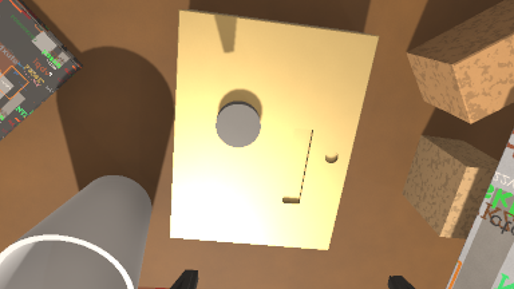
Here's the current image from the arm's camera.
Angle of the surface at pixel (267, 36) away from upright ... 90°
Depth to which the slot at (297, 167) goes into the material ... 0.4 cm
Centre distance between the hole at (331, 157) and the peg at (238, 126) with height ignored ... 6.2 cm
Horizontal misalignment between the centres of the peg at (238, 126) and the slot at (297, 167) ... 4.7 cm
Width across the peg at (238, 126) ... 2.6 cm
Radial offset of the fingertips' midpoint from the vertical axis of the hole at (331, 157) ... 3.9 cm
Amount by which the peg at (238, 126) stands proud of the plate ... 0.8 cm
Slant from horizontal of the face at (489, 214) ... 60°
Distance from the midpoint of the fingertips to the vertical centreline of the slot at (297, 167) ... 1.7 cm
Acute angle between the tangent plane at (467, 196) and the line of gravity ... 90°
